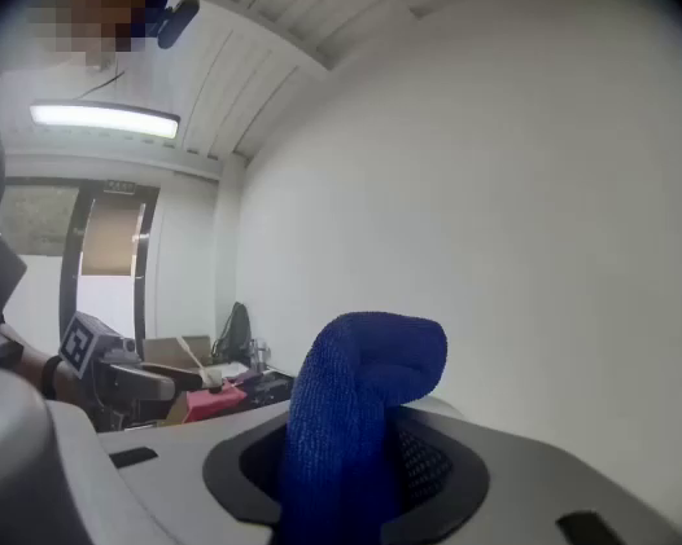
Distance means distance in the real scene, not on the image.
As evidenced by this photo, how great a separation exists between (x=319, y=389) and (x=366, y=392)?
0.076 feet

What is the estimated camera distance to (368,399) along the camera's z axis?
0.256 ft

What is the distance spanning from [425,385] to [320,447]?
0.202 feet

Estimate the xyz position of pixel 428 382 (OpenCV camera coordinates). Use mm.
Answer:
(47, 58, 89)

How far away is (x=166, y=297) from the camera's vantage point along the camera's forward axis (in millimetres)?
1580

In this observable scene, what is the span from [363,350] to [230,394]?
2.859 feet

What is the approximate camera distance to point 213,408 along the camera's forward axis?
0.587 meters

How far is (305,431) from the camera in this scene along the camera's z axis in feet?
0.206

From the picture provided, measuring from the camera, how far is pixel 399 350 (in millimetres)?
94

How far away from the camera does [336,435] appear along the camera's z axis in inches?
2.61

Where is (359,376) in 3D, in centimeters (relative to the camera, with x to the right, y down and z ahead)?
(0.9, 4.8, 8.3)

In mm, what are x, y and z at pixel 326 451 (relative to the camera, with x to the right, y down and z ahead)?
(-7, 73, 61)

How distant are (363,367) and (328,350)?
2.3 cm

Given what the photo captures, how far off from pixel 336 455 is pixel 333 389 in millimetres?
30

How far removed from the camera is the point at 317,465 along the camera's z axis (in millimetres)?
56

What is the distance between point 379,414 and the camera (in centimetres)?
7.6

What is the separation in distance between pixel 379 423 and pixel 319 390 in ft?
0.115

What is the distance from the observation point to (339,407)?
7.0 centimetres
